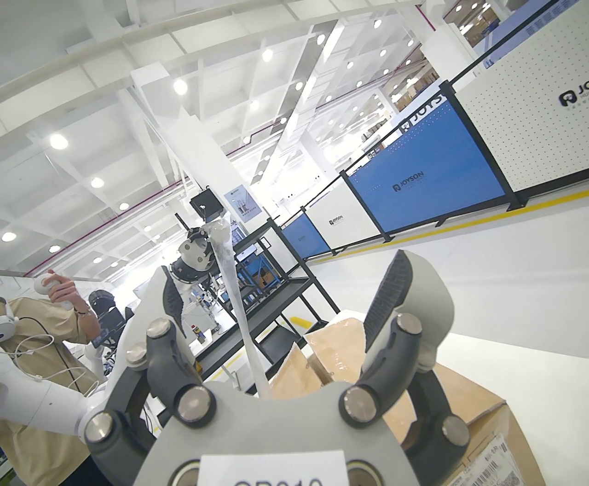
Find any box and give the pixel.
(460, 404)
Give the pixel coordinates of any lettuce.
This photo doesn't show any lettuce.
